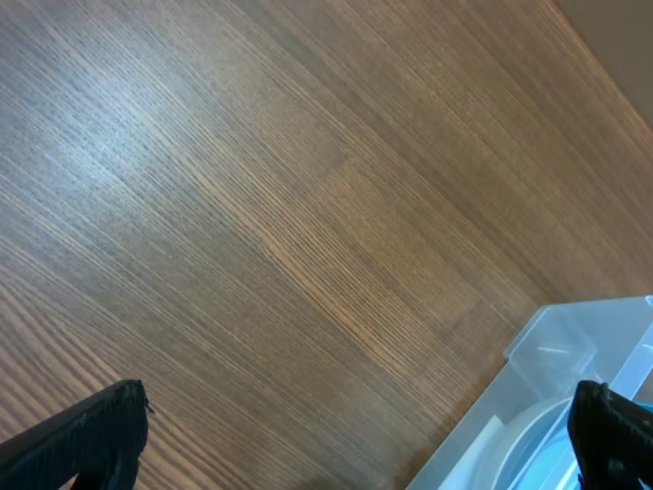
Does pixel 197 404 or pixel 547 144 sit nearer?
pixel 197 404

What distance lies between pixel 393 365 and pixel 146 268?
0.633 feet

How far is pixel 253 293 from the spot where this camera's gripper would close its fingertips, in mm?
232

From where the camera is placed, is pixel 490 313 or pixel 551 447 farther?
pixel 490 313

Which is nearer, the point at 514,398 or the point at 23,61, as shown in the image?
the point at 23,61

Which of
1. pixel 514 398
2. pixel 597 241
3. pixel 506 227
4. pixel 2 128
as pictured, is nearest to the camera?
pixel 2 128

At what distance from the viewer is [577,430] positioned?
0.088 meters

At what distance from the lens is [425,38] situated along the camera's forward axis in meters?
0.377

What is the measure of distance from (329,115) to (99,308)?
212 mm

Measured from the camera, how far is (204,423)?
304mm

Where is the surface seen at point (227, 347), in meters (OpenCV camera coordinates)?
(-0.068, 0.071, 0.312)

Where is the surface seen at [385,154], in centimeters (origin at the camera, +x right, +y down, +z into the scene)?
(4.9, -7.3, 35.7)

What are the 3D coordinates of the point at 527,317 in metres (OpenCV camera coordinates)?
(0.178, 0.065, 0.378)

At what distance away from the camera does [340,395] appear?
12.93 inches

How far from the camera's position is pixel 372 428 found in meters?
0.332

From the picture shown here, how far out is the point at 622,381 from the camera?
0.236 meters

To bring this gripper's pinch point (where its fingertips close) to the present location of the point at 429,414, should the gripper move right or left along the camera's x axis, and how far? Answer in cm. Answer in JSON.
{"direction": "right", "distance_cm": 7.6}

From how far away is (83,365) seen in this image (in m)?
0.289

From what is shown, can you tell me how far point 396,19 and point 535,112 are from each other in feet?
0.508

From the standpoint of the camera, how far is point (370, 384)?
0.335m

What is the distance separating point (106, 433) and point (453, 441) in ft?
1.047

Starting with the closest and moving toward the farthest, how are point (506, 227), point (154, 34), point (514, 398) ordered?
point (154, 34), point (514, 398), point (506, 227)

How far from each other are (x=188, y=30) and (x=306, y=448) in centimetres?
31.3

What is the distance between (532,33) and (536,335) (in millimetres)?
286

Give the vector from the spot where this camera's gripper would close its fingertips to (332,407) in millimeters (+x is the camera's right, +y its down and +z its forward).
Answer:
(-2, 86, 231)

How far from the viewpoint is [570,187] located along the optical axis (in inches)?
15.86

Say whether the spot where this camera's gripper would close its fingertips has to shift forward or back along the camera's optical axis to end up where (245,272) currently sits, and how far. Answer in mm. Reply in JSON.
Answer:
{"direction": "forward", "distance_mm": 225}
